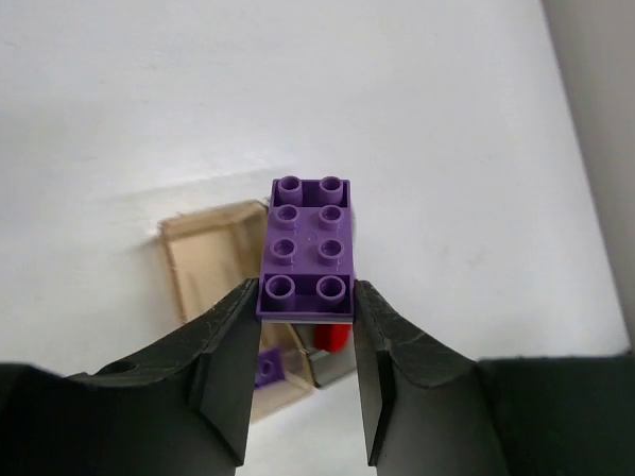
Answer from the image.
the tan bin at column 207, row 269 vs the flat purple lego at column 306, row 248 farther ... the tan bin
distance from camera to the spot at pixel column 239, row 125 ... 39.2 cm
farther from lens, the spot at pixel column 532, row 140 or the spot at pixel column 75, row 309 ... the spot at pixel column 532, row 140
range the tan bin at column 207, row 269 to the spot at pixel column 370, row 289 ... 25.9 cm
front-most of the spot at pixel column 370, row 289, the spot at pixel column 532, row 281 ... the spot at pixel column 370, row 289
